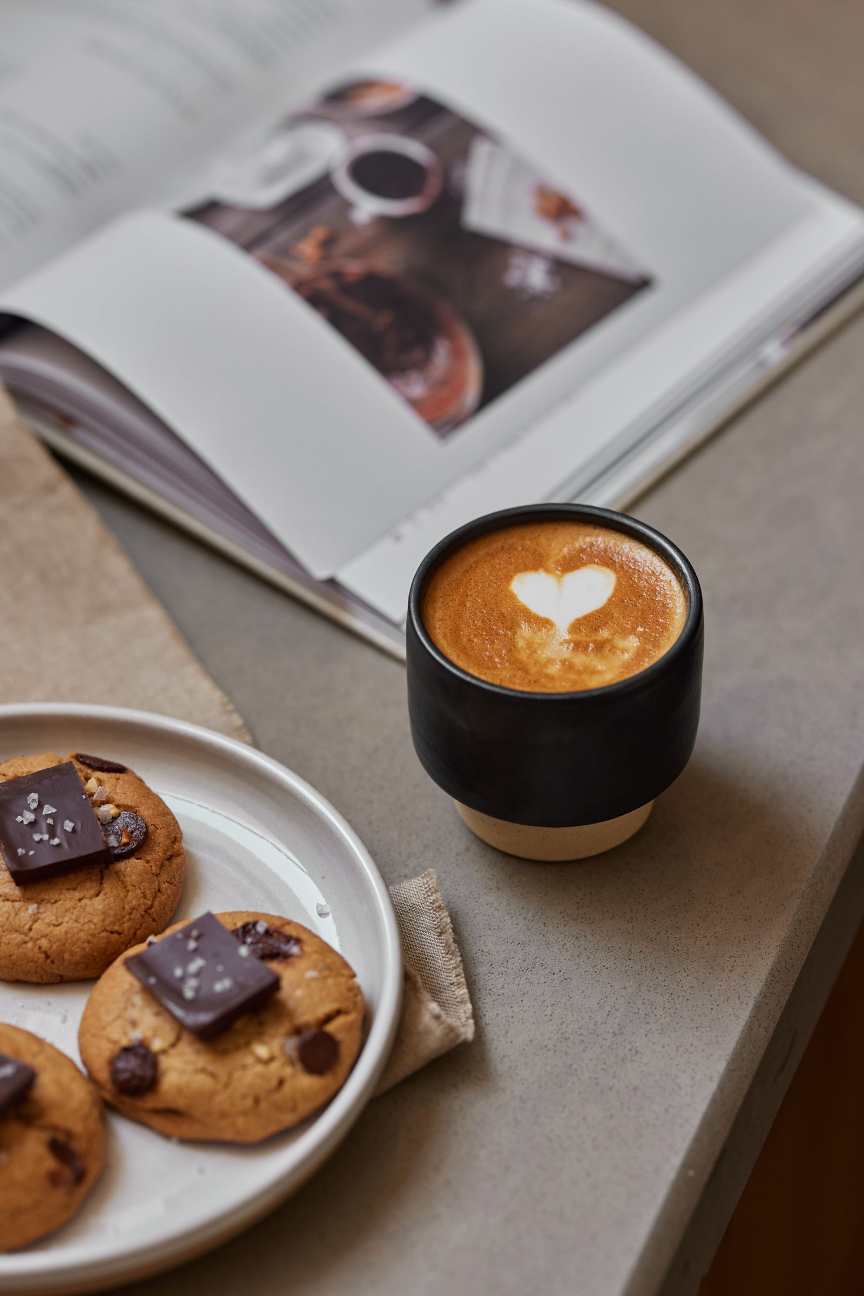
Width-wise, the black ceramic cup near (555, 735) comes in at 0.086 m.
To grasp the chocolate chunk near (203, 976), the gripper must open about 0.031 m.
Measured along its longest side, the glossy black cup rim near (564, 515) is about 0.088 m.
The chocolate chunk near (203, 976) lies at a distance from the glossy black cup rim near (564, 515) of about 0.178 m.
